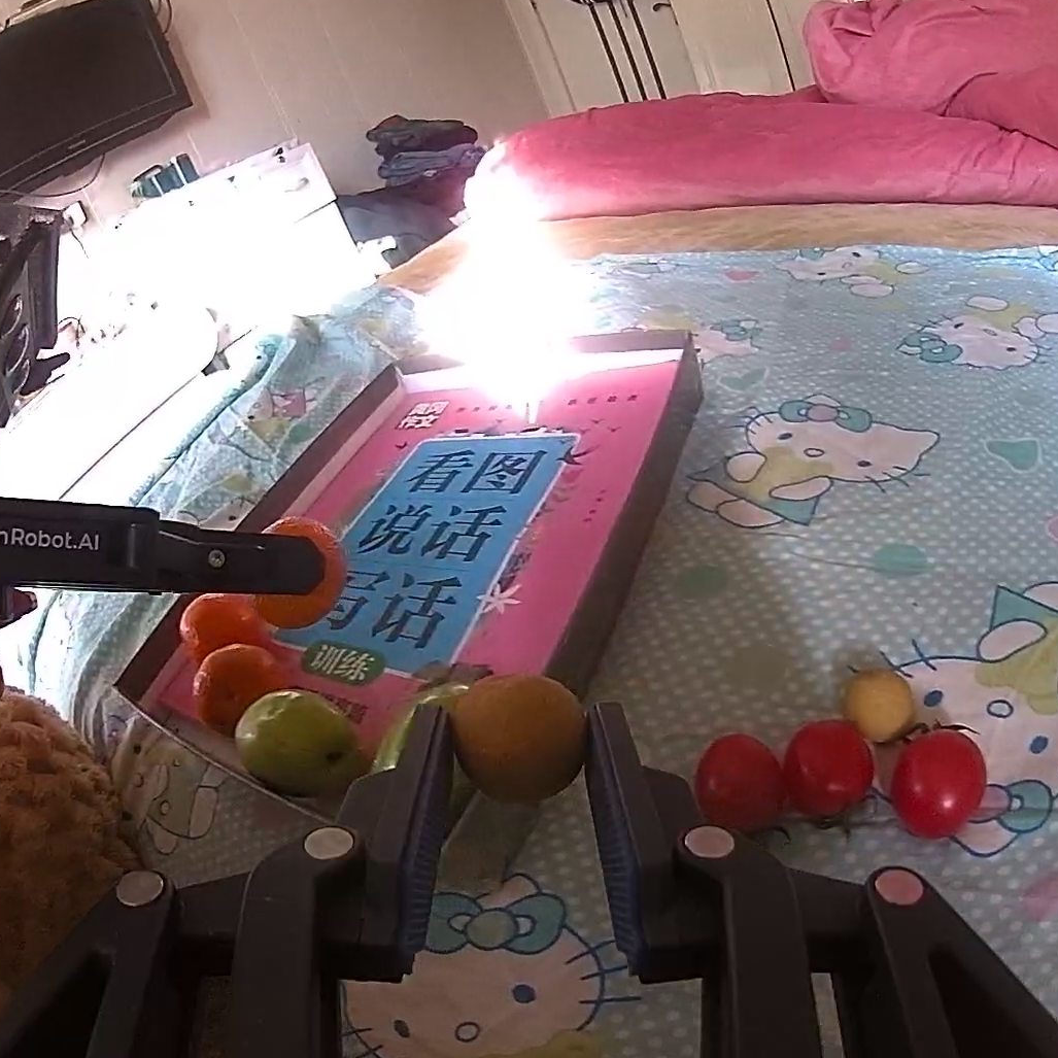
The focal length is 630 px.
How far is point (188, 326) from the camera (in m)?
1.19
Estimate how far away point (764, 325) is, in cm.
38.1
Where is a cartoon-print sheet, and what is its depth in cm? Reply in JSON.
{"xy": [1044, 477], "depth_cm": 21.1}
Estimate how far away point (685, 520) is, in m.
0.27
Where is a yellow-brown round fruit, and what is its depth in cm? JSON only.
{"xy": [518, 737], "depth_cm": 10.7}
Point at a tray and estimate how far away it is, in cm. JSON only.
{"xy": [632, 539], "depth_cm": 25.1}
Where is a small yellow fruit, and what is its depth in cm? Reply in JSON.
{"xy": [878, 704], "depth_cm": 16.6}
